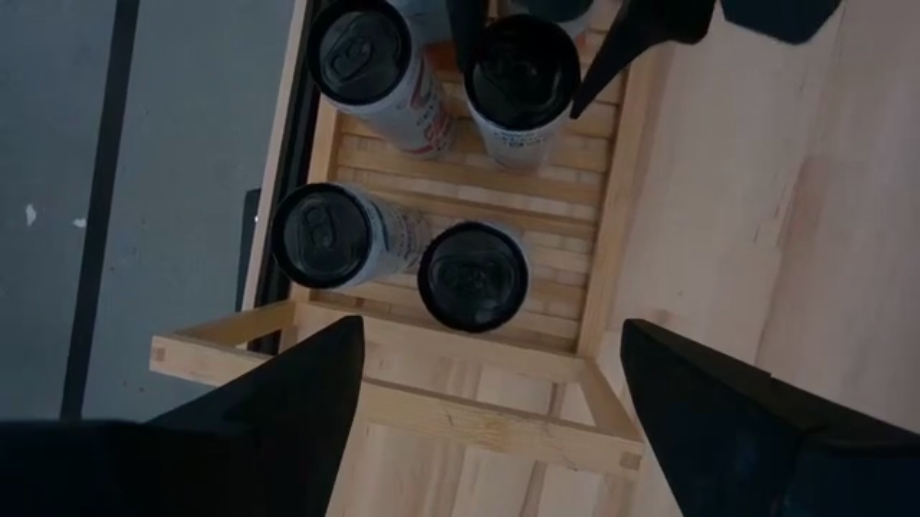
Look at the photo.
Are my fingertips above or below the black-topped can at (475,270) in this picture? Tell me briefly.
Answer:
In the picture, the fingertips are below the black-topped can at (475,270).
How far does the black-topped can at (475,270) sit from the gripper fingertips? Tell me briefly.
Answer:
12 cm in a straight line.
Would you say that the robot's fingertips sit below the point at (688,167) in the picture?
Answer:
Yes.
